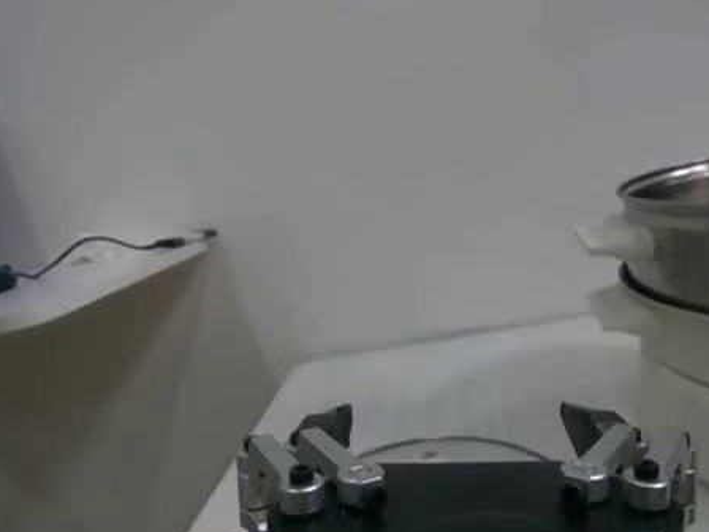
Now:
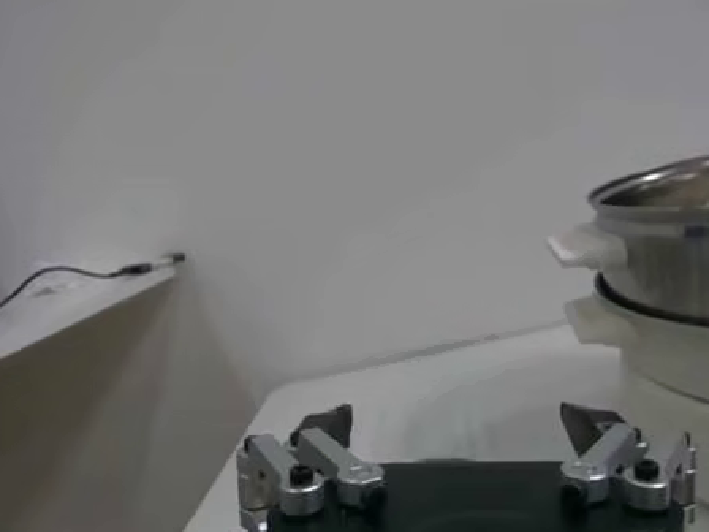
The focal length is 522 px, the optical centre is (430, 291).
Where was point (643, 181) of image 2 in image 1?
[673, 175]
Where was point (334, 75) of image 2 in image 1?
[369, 60]
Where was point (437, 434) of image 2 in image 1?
[456, 414]
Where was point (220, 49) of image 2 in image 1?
[259, 31]
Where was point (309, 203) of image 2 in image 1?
[338, 185]
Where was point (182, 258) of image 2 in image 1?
[214, 234]
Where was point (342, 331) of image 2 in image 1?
[365, 312]
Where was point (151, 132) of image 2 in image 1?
[188, 110]
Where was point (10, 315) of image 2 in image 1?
[51, 282]
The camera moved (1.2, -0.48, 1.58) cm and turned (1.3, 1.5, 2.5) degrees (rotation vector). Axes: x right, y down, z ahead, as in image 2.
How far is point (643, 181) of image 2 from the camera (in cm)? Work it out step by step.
Match in image 1: (673, 175)
Lens distortion: small
Without the rotation = (673, 175) rotated by (-1.3, -1.5, -2.5) degrees = (651, 179)
Parallax in x = 651 - 643 = 8 px, too small to triangulate
Depth by eye ≈ 49.0 cm
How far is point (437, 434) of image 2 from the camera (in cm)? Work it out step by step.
Match in image 1: (456, 414)
Lens distortion: small
Without the rotation = (456, 414) rotated by (-1.3, -1.5, -2.5) degrees = (448, 425)
Parallax in x = 448 - 437 = 11 px
Pixels from centre = 448 - 430 = 18 px
Depth = (focal length * move right - pixels from centre * move ahead) / parallax = (522 * 1.2 - 18 * 1.58) / 11 = (626.4 - 28.44) / 11 = 597.96 / 11 = 54.4 cm
